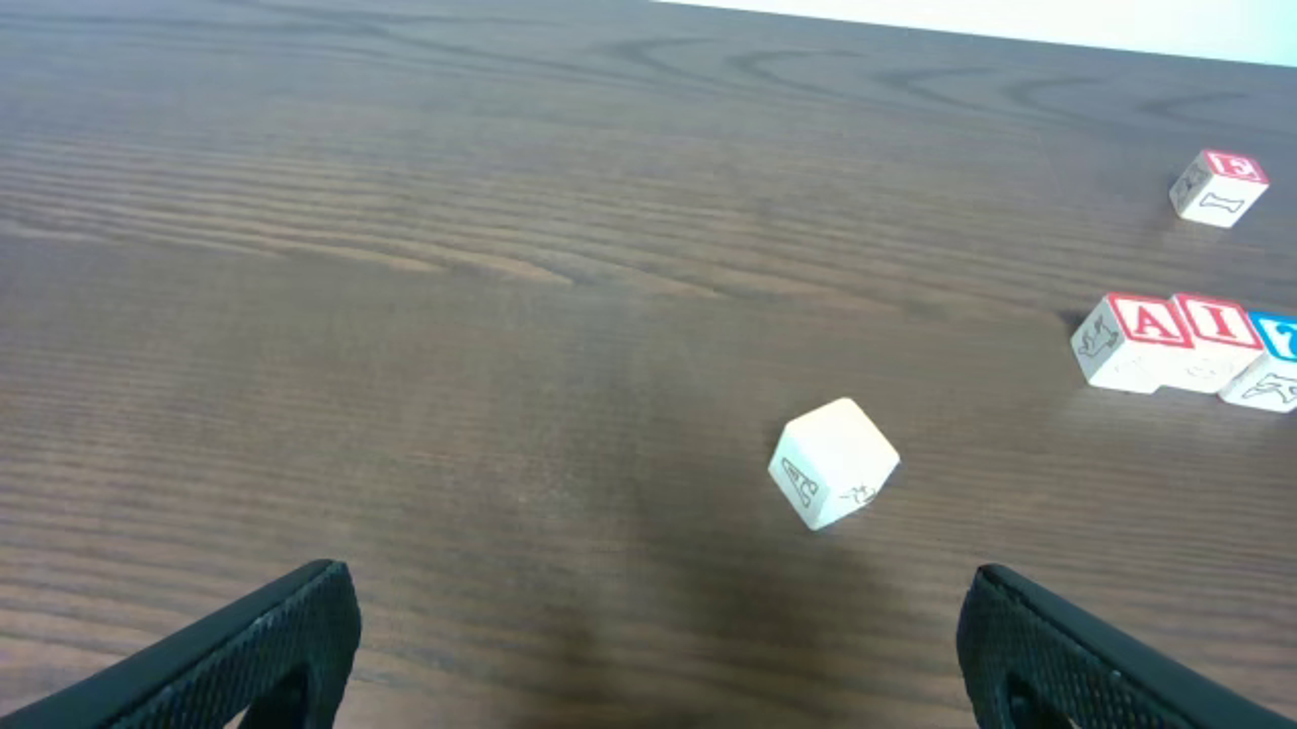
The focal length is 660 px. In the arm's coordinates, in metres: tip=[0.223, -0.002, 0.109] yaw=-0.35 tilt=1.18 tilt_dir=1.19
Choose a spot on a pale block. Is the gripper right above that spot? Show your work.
Pale block: pixel (1218, 325)
Spot straight below the gripper: below the picture
Error right in the picture ≈ 0.253 m
Error up in the picture ≈ 0.164 m
Picture right, in the arm's axes = (cos(yaw), sin(yaw)) = (cos(-0.35), sin(-0.35)) = (0.939, -0.343)
Picture up, in the arm's axes = (-sin(yaw), cos(yaw)) = (0.343, 0.939)
Move = error right × picture right + error up × picture up = 0.253 × (0.939, -0.343) + 0.164 × (0.343, 0.939) = (0.294, 0.067) m
Goal = tip + move = (0.223, -0.002) + (0.294, 0.067) = (0.517, 0.065) m
Distance to move = √(0.294² + 0.067²) = 0.302 m
Lined up (within 0.02 m)? 0.302 ≥ 0.02, so no
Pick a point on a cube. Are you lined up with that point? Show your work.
Cube: pixel (1131, 345)
Spot straight below the gripper: below the picture
Error right in the picture ≈ 0.210 m
Error up in the picture ≈ 0.152 m
Picture right, in the arm's axes = (cos(yaw), sin(yaw)) = (cos(-0.35), sin(-0.35)) = (0.939, -0.343)
Picture up, in the arm's axes = (-sin(yaw), cos(yaw)) = (0.343, 0.939)
Move = error right × picture right + error up × picture up = 0.210 × (0.939, -0.343) + 0.152 × (0.343, 0.939) = (0.249, 0.071) m
Goal = tip + move = (0.223, -0.002) + (0.249, 0.071) = (0.472, 0.069) m
Distance to move = √(0.249² + 0.071²) = 0.259 m
Lined up (within 0.02 m)? 0.259 ≥ 0.02, so no
